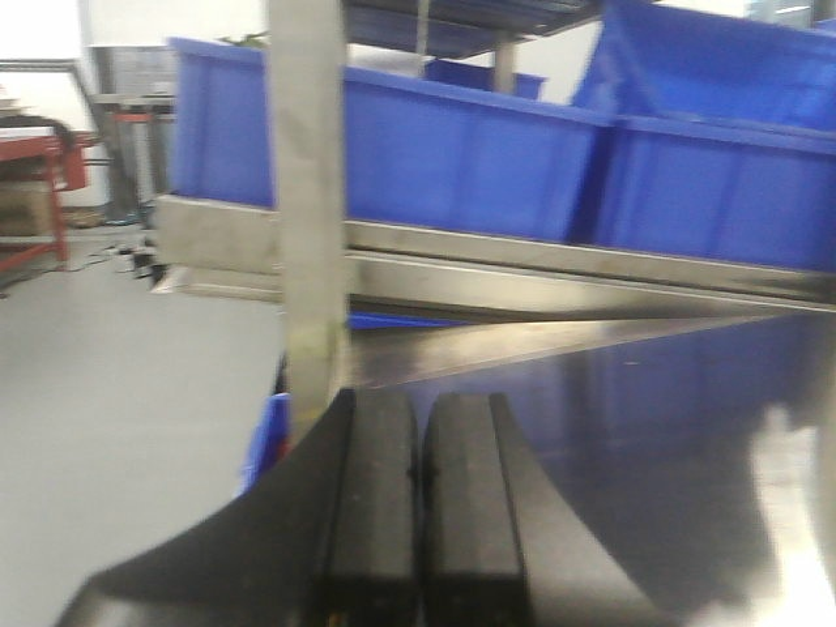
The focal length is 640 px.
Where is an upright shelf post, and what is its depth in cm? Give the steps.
Location: (307, 196)
Edges: (279, 222), (344, 221)
Size in pixels = √((344 − 279)² + (222 − 221)²) = 65 px
True size ≈ 6.2 cm
Distance from the camera = focal length × true size ÷ size in pixels = 640 × 6.2 ÷ 65 = 61.0 cm
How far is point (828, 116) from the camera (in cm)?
101.0
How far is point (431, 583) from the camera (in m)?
0.075
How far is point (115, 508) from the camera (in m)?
1.369
